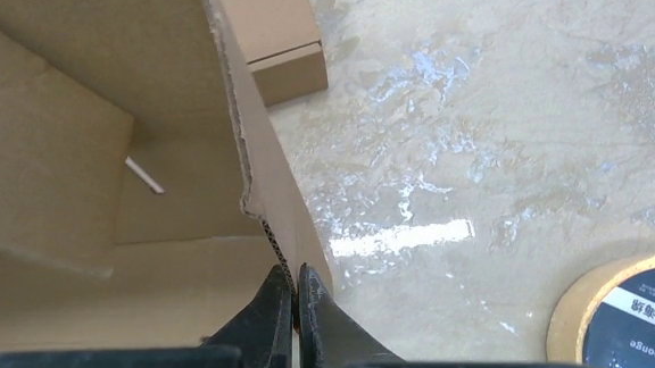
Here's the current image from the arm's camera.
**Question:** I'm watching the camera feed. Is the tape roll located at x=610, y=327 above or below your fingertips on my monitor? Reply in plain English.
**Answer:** In the photo, the tape roll located at x=610, y=327 is below the fingertips.

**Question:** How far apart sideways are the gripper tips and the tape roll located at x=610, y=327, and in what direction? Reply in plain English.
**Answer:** With respect to the gripper tips, the lateral displacement of the tape roll located at x=610, y=327 is 15.4 cm to the right.

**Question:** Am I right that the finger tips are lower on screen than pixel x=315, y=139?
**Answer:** Yes.

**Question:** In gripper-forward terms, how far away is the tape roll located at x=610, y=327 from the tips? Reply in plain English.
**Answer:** The axial distance from the jaws to the tape roll located at x=610, y=327 is 1.8 cm.

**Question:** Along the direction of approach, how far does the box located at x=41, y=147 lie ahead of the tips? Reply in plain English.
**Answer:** The forward distance from the fingertips along the gripper's axis to the box located at x=41, y=147 is 1.8 cm.

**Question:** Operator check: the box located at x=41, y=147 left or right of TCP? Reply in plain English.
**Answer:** In this image, the box located at x=41, y=147 sits on the gripper's left.

